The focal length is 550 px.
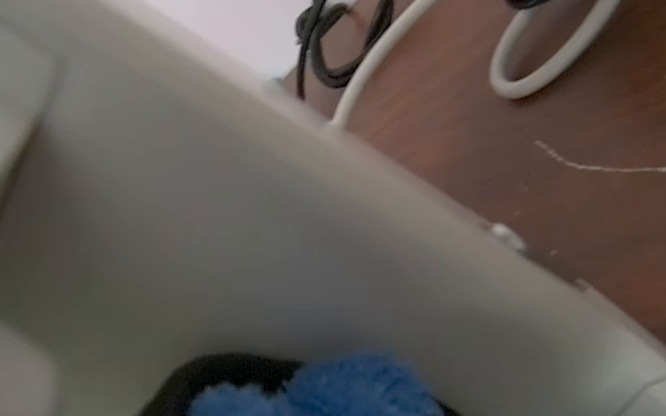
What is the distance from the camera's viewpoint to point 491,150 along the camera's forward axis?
24.7 cm

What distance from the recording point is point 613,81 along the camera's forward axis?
0.208 m

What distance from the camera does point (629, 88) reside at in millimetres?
201

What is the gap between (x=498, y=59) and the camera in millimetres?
265

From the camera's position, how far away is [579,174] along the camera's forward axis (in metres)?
0.202

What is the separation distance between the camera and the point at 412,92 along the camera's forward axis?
12.92 inches

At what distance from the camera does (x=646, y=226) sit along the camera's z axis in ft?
0.565

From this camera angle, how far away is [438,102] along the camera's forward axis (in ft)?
0.982

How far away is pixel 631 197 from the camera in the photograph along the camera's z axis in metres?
0.181
